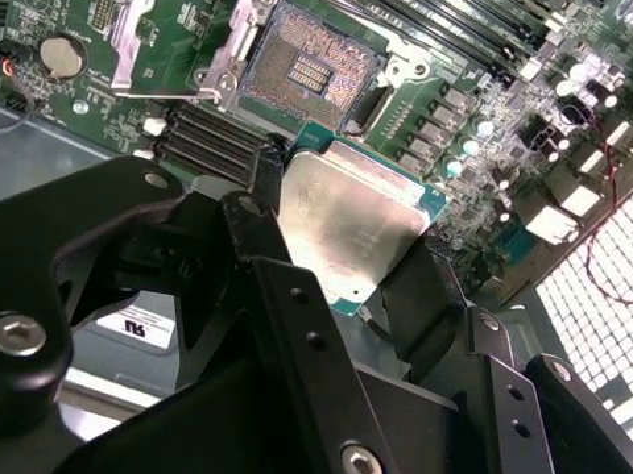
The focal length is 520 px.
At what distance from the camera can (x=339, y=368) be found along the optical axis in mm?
76

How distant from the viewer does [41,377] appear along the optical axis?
0.192ft

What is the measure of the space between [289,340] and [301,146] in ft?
0.23

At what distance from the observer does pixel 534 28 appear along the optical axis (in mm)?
246

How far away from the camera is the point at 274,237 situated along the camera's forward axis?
0.10m

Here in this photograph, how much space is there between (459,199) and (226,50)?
154 millimetres

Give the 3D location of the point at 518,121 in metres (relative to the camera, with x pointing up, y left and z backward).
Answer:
(0.061, -0.107, -0.277)

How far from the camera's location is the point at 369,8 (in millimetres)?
244

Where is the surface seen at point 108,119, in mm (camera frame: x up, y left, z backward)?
(64, 112, -280)

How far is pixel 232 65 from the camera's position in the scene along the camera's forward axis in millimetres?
256

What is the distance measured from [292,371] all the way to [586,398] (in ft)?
0.23

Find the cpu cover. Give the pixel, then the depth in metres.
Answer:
(169,23), 0.251 metres

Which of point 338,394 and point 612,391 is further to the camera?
point 612,391

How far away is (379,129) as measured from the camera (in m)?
0.28

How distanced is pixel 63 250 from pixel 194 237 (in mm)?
30

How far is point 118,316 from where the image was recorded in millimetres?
211

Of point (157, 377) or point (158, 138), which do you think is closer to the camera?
point (157, 377)

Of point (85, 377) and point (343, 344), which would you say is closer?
point (343, 344)
